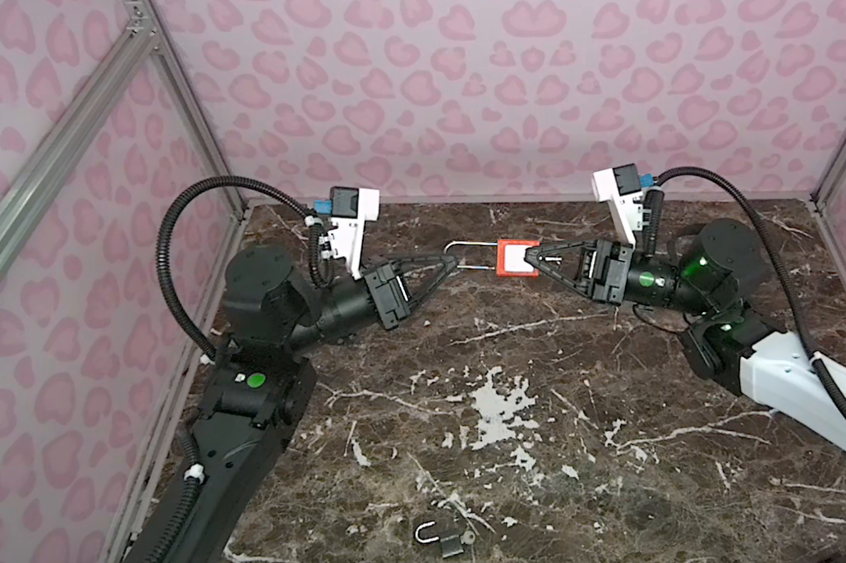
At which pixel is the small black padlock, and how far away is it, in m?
(451, 546), 0.810 m
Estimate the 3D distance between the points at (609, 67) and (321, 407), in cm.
73.2
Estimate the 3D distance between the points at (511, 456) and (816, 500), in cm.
43.0
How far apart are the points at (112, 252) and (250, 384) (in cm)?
51.7
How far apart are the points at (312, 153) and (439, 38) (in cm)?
35.3
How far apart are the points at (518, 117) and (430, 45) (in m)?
0.208
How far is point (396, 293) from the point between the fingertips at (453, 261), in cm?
7.6
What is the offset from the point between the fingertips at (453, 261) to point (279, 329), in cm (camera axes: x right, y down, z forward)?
-14.8, 5.9, -10.8
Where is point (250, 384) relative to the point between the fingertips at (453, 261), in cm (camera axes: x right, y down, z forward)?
-16.9, 10.6, -12.0
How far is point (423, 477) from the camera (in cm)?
88.3
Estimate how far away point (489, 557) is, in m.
0.811
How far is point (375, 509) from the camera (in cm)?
85.5
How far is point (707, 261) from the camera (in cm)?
57.3
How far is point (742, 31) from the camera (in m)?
0.997
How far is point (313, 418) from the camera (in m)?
0.941
